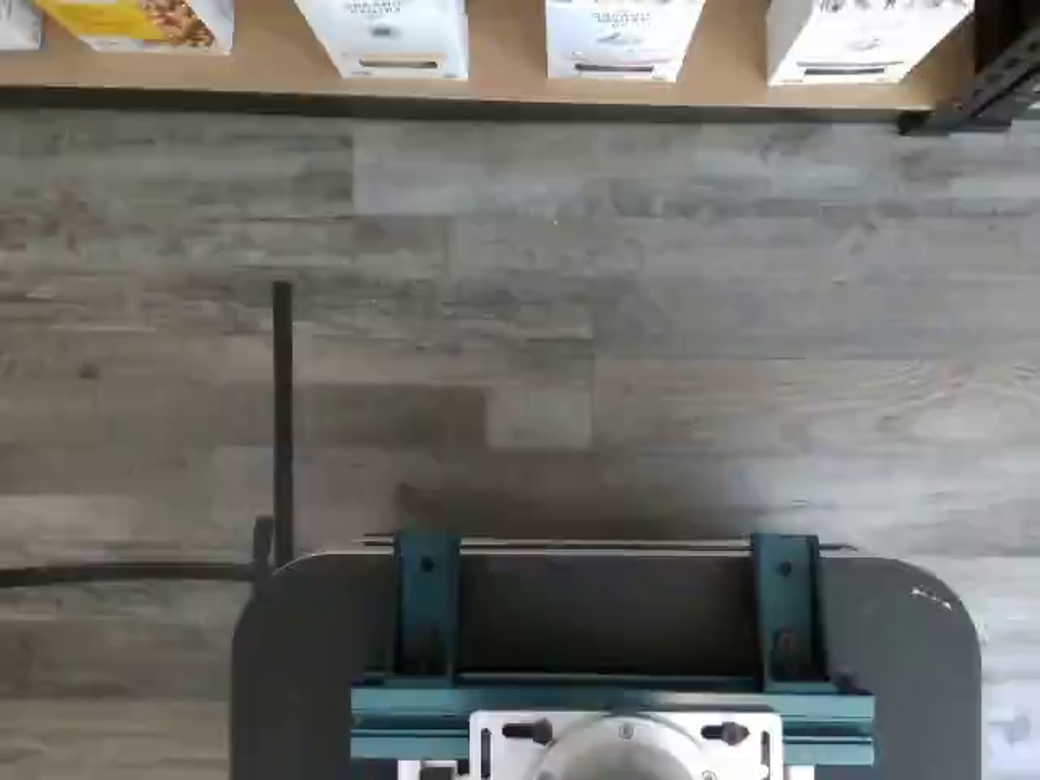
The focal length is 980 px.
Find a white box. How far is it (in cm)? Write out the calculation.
Location: (402, 36)
Edge pixels: (317, 40), (467, 40)
Size in the image = 467 - 317 = 150 px
Physical size: about 12.7 cm
Distance = focal length * physical size / size in the image = 980 * 12.7 / 150 = 83.0 cm
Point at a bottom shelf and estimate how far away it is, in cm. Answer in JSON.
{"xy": [504, 82], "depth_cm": 92.6}
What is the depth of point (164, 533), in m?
0.999
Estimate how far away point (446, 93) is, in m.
0.929
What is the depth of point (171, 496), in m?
1.000
